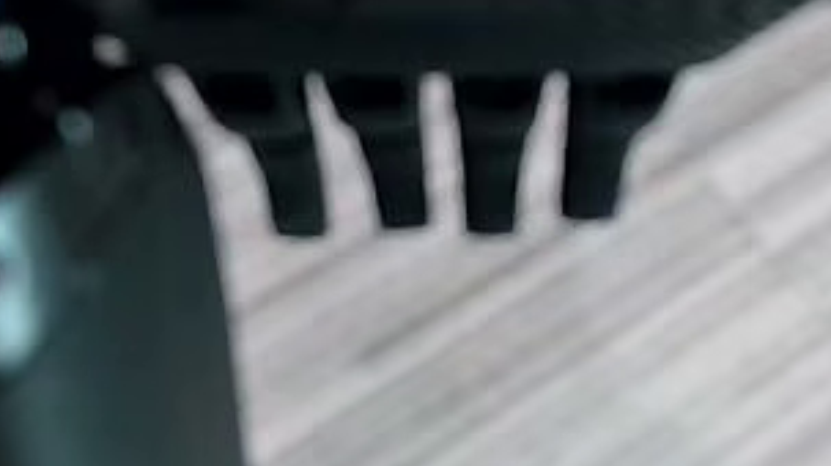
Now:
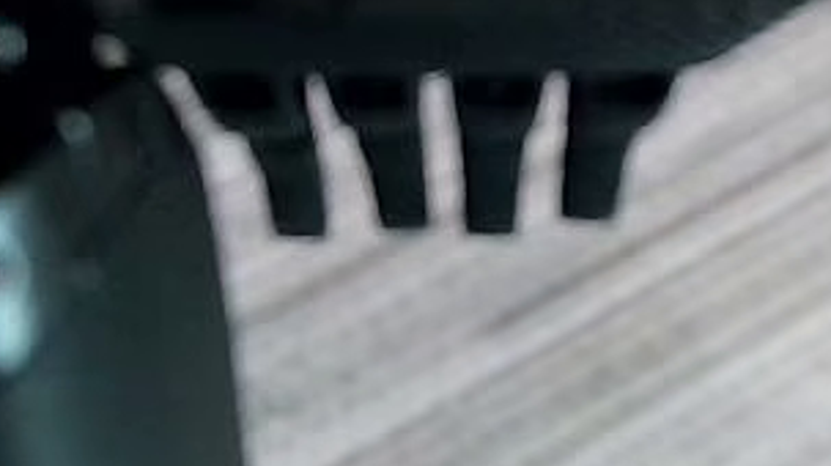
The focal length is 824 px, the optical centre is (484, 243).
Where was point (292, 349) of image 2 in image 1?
hidden
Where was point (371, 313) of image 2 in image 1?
[257, 355]
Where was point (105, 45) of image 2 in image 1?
on the gripper
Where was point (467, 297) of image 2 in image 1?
[342, 332]
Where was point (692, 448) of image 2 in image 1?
[528, 452]
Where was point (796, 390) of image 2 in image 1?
[613, 399]
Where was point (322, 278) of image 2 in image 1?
hidden
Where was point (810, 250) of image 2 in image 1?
[625, 281]
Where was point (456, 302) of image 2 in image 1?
[330, 341]
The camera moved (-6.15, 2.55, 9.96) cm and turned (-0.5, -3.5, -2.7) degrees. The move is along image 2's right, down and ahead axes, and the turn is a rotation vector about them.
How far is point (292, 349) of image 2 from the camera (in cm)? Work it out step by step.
Match in image 1: hidden, so can't triangulate
Estimated depth: about 49.8 cm
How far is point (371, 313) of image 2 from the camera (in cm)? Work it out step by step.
Match in image 1: (257, 355)
Lens distortion: small
Without the rotation = (257, 355) rotated by (0.5, 3.5, 2.7) degrees = (306, 337)
Parallax in x = 306 - 371 = -65 px
Pixels from centre = 306 - 484 = -178 px
Depth = (focal length * move right - pixels from centre * move ahead) / parallax = (824 * (-6.15) - (-178) * 9.96) / (-65) = (-5067.6 - (-1772.88)) / (-65) = -3294.72 / (-65) = 50.7 cm
